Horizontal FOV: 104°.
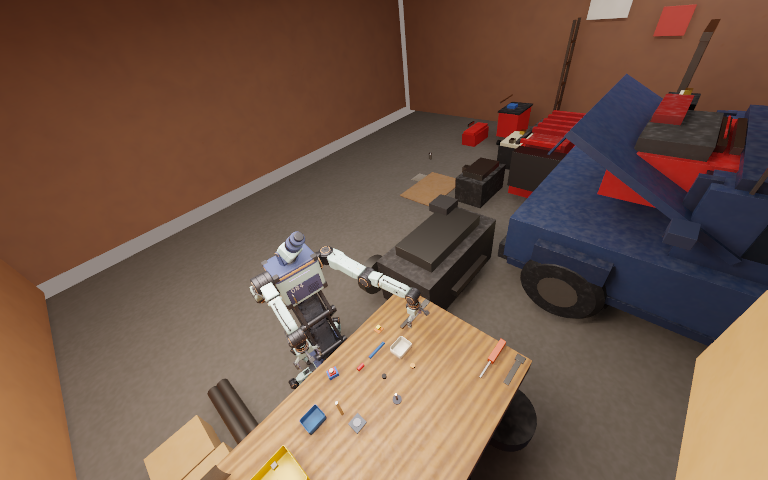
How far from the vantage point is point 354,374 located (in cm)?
175.3

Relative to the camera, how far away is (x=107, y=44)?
12.774 ft

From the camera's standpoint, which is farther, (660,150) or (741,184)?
(660,150)

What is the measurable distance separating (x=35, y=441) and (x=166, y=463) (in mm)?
1056

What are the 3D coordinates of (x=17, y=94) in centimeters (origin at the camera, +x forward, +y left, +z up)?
(351.3, 429.7, 170.6)

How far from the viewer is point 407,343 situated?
1.85 meters

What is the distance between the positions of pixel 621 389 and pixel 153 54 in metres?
6.63

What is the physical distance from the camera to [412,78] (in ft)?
25.06

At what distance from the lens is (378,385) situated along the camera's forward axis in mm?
1686

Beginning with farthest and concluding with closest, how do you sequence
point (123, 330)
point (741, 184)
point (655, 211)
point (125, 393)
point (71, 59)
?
point (71, 59) > point (123, 330) > point (125, 393) > point (655, 211) > point (741, 184)

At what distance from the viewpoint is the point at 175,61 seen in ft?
14.61

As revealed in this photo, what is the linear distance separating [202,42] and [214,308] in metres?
4.08

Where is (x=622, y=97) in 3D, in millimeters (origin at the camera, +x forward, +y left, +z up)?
(2590, -2061, 1232)

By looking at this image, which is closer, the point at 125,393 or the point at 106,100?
the point at 125,393

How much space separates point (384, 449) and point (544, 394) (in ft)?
5.05

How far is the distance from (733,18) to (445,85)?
454.0 centimetres

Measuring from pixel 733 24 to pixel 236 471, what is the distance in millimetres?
7091

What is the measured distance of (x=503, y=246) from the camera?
9.740 feet

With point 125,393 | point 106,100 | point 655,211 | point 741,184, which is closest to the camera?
point 741,184

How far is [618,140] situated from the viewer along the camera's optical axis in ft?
7.18

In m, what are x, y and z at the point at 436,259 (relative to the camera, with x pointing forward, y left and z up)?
(2.661, -0.466, -0.173)

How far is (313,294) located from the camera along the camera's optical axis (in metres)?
2.04

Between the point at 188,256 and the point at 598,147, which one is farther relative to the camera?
the point at 188,256
